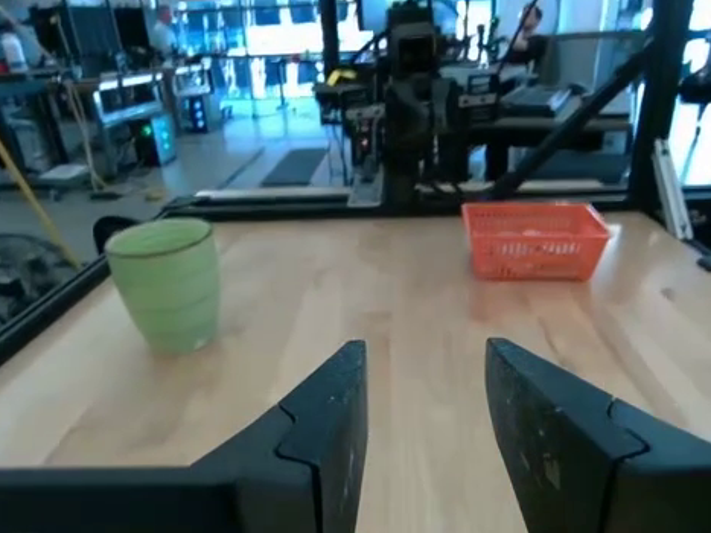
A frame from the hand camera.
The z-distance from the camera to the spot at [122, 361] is 0.446 m.
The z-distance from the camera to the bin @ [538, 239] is 0.513 m.
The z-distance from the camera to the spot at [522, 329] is 0.448 m.
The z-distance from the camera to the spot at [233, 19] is 4.262 m.
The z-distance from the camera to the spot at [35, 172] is 4.207 m.
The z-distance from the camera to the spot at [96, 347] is 0.467 m.
